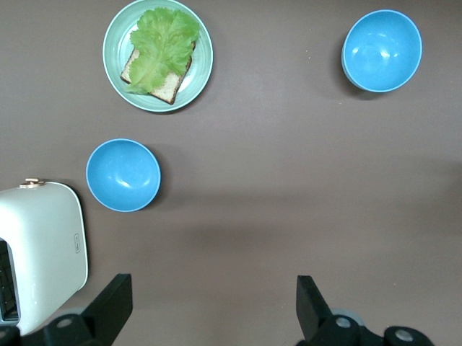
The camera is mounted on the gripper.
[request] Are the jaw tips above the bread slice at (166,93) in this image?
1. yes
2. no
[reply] 2.
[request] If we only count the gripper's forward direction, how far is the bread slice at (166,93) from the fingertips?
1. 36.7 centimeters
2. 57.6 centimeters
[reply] 1.
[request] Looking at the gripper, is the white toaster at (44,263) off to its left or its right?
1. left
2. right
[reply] 1.
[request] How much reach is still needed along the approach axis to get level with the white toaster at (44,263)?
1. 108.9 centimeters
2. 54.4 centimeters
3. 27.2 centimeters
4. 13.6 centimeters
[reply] 3.
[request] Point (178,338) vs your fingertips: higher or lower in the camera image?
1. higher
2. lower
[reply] 2.
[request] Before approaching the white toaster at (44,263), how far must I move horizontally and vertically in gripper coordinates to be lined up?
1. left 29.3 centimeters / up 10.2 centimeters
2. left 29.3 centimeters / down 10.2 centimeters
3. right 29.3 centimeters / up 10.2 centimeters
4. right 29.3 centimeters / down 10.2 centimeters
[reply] 2.
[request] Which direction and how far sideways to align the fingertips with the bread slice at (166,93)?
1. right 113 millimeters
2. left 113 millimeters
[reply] 2.
